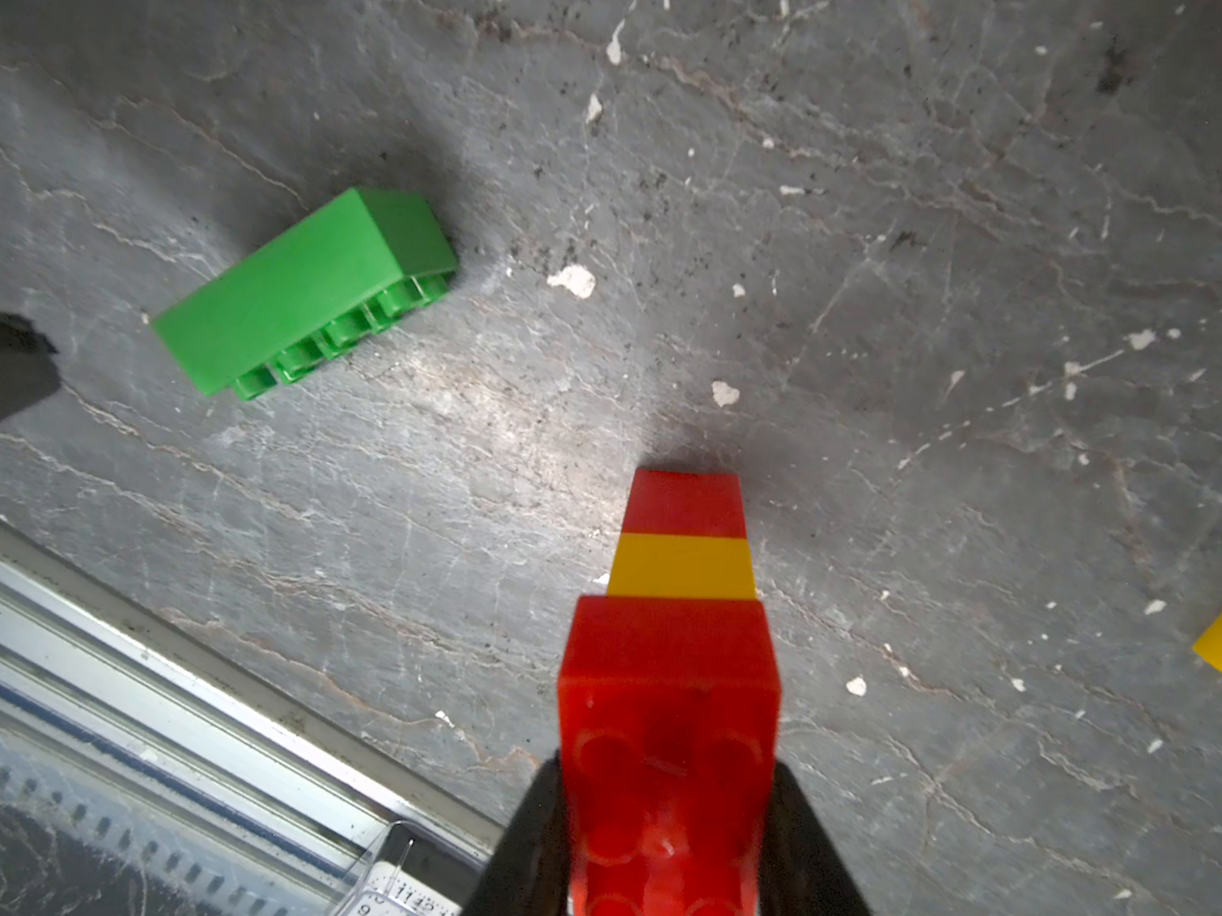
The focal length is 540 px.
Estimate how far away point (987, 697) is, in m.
0.194
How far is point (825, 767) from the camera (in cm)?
21.0
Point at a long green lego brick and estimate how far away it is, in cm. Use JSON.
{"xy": [361, 264], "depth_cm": 12.0}
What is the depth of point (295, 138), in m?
0.139
